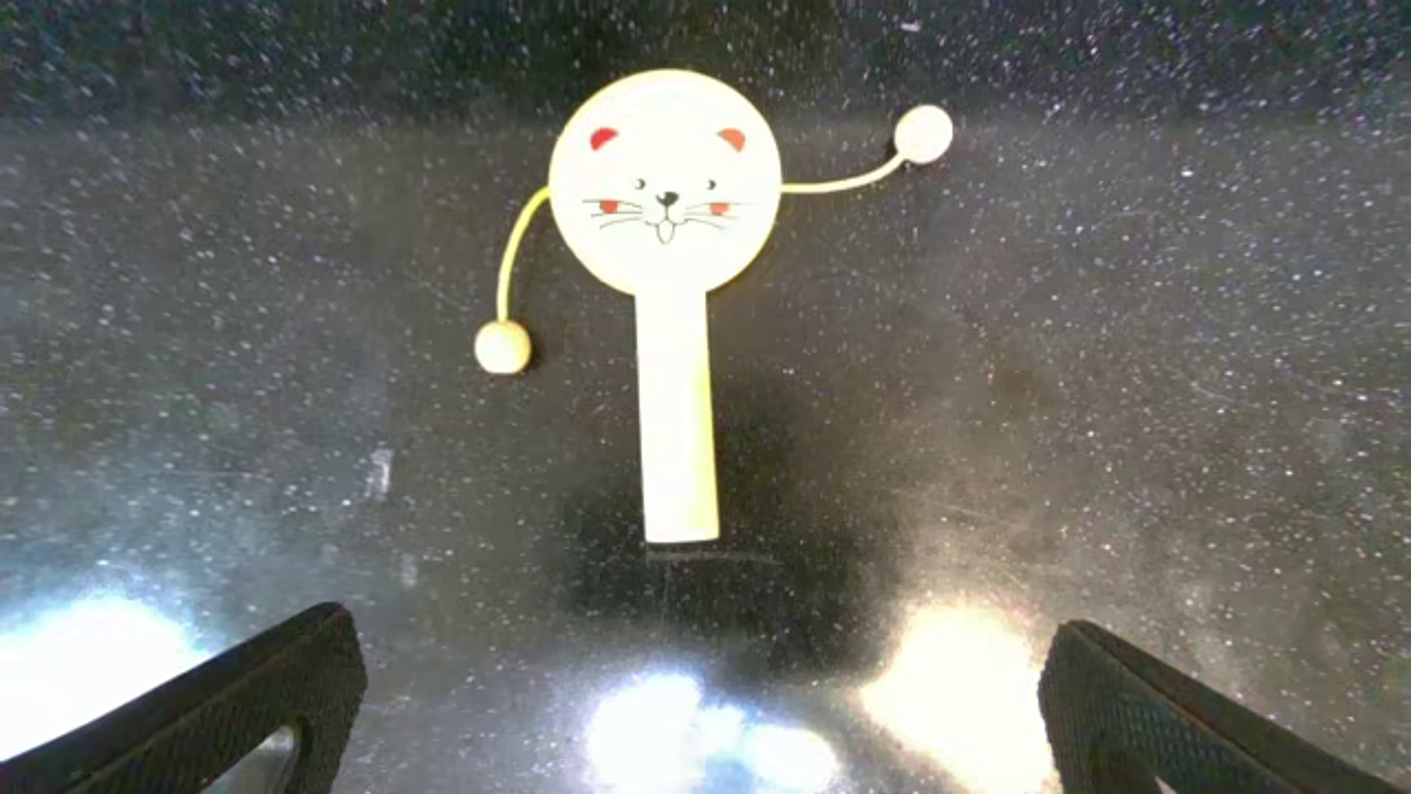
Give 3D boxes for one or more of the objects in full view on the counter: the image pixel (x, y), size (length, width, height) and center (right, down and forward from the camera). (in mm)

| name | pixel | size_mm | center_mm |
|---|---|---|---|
| white rattle drum toy | [666, 186] | [105, 71, 15] | [-4, -30, 156] |

